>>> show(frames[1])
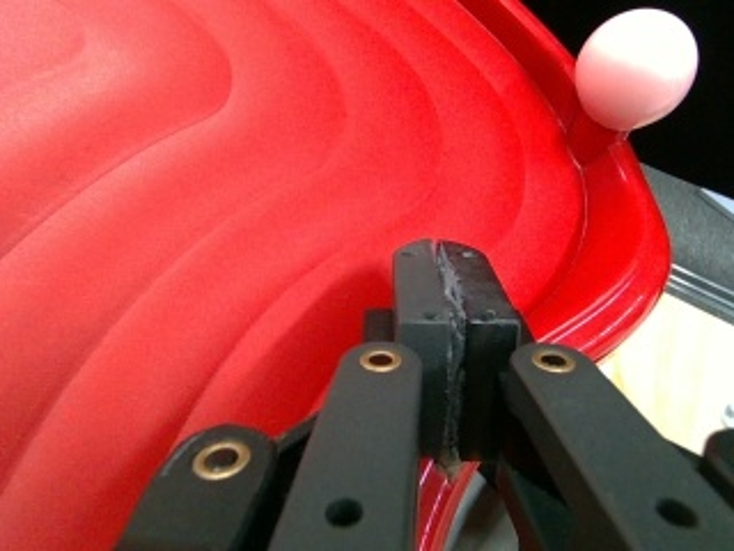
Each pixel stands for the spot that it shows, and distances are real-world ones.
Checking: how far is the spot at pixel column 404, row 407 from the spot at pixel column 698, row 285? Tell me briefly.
Around 1.394 m.
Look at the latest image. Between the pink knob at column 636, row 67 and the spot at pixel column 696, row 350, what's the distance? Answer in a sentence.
It comes to 0.444 m.
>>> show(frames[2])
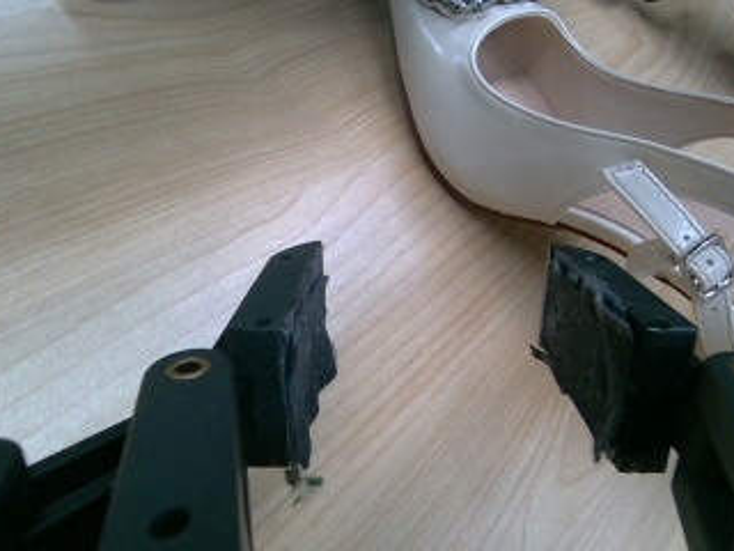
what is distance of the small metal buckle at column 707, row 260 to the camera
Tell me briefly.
0.122 m, roughly.
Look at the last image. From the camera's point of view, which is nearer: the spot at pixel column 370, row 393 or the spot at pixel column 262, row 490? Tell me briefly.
The spot at pixel column 262, row 490, I think.
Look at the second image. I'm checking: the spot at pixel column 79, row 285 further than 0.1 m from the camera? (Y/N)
Y.
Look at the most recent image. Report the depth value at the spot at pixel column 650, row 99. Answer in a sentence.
Its depth is about 0.182 m.
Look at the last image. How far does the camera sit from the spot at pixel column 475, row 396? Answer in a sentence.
The depth is 0.164 m.
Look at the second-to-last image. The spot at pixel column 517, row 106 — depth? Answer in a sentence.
The spot at pixel column 517, row 106 sits about 0.167 m away.
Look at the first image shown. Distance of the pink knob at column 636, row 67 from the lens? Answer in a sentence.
The depth is 0.130 m.
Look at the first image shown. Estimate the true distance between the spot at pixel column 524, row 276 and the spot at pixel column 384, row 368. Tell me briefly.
About 0.079 m.
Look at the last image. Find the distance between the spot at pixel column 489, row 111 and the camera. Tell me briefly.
About 0.170 m from the camera.
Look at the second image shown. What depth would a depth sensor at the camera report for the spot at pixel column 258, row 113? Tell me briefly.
Roughly 0.180 m.
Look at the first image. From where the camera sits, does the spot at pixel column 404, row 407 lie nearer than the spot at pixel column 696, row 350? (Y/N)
Y.
